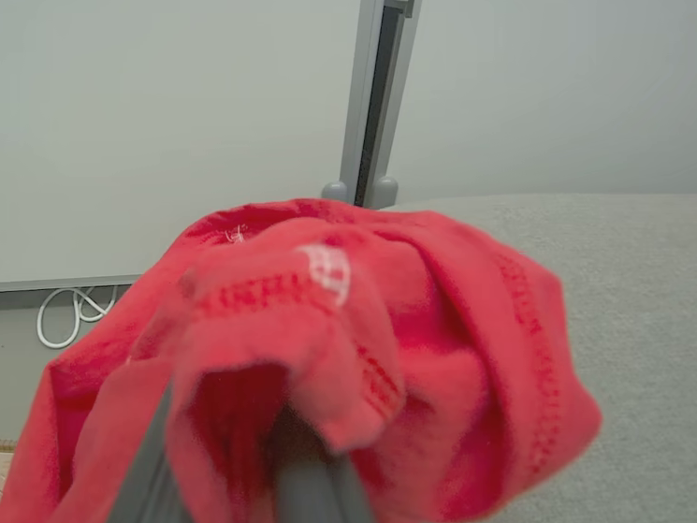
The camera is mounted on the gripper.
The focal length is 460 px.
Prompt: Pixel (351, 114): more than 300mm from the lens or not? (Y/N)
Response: Y

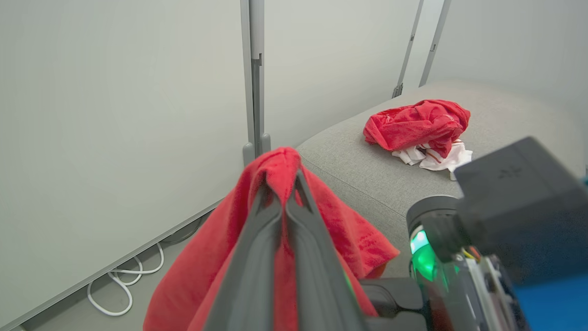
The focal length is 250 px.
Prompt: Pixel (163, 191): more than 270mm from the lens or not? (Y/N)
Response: Y

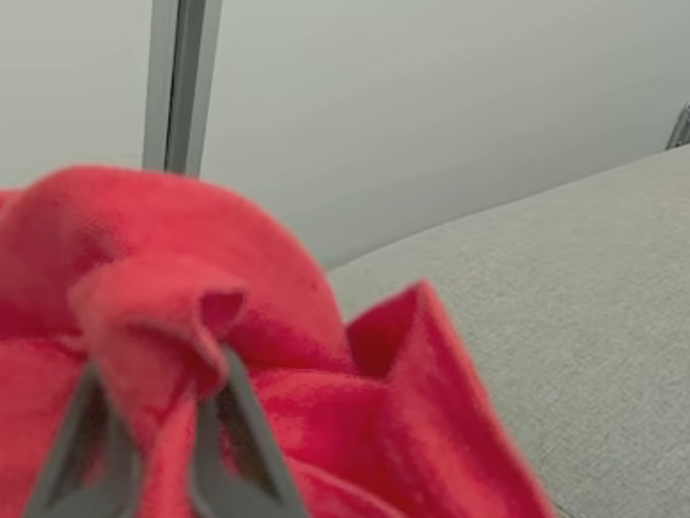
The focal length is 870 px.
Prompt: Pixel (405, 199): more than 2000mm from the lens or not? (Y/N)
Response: N

